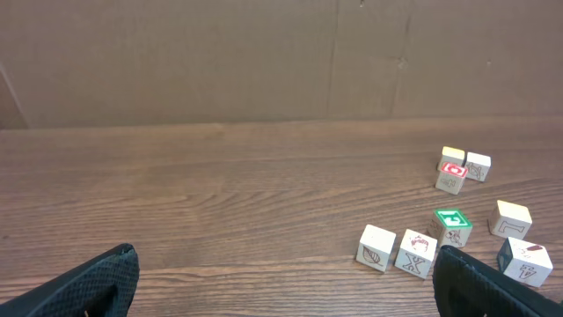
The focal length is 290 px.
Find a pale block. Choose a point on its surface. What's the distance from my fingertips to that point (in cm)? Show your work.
Where the fingertips would meet: at (279, 260), depth ~ 9.5 cm
Pale block: at (378, 238), depth ~ 28.7 cm
Forward = object depth - fingertip depth = 28.7 - 9.5 = 19.2 cm
Right of the fingertips ~ 9.8 cm
Down from the fingertips ~ 4.6 cm
Distance = sqrt(forward**2 + right**2 + down**2) = sqrt(19.2**2 + 9.8**2 + 4.6**2) = 22.0 cm
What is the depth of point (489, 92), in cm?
62.6
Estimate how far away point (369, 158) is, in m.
0.485
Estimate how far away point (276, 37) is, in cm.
53.2
